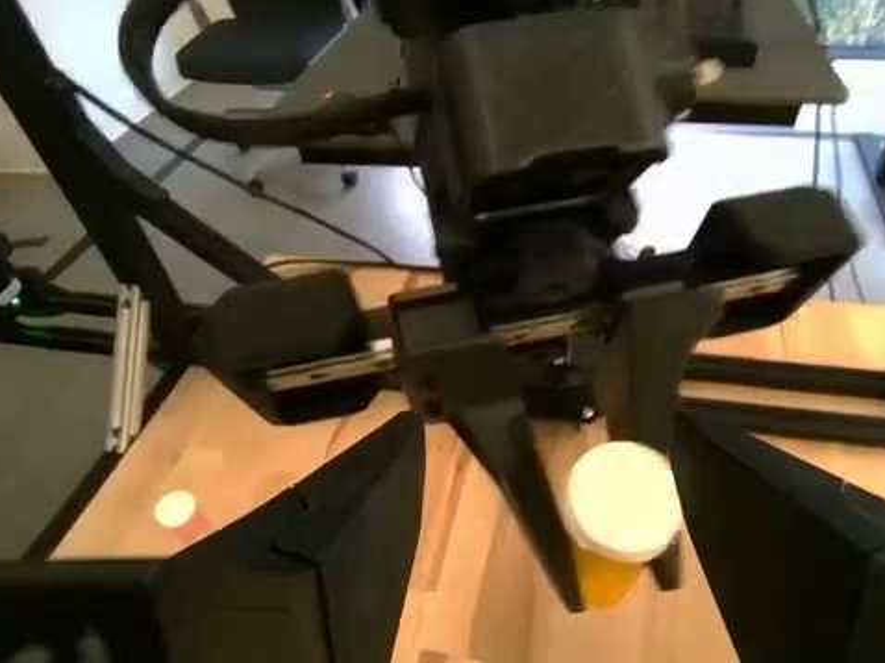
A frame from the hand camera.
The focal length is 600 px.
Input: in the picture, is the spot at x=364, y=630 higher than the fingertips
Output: No
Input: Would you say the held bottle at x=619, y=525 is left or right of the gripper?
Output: Right
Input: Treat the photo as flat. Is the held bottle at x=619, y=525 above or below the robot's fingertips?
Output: Below
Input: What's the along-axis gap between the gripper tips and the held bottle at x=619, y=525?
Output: 0.012 m
